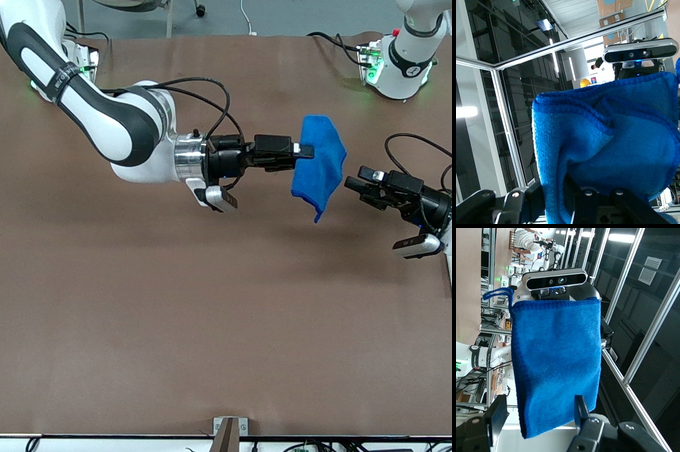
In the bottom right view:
The towel at 557,363: how far in front of the fingers, along the direction the hand points?
1.1 cm.
Which way is the towel at 557,363 from the fingertips, left or right, and how far?
Right: 1.6 cm.
Tell me the up/down offset of the towel at 557,363 relative to the end effector's line of sight in the wrist image.
Up: 4.1 cm.
